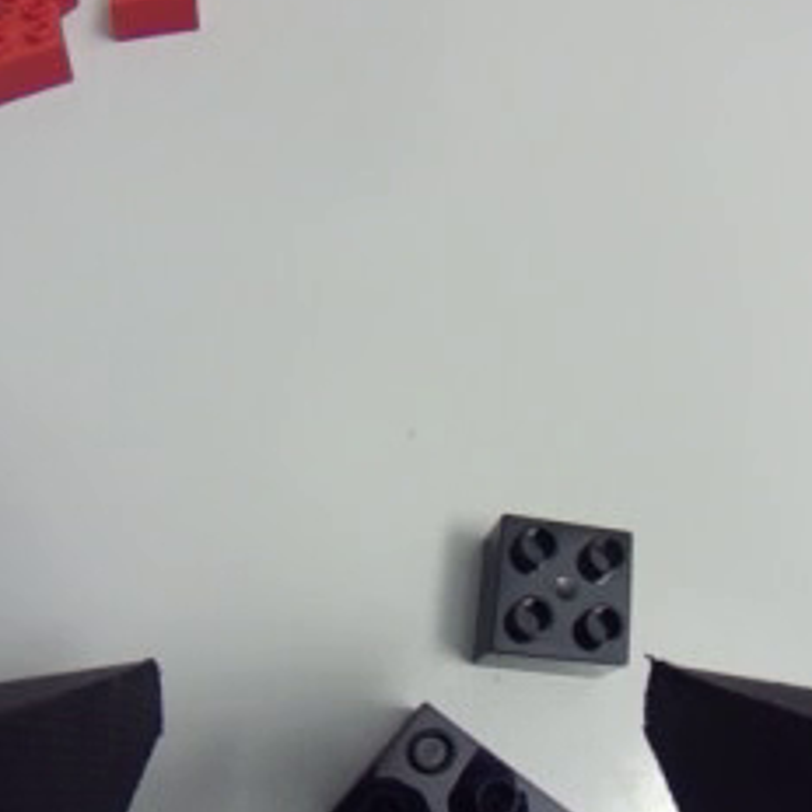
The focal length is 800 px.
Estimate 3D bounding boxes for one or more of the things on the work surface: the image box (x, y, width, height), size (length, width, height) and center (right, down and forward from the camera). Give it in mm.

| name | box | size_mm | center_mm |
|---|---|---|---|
| black toy brick | [472, 514, 162, 151] | [32, 31, 22] | [32, 43, 174] |

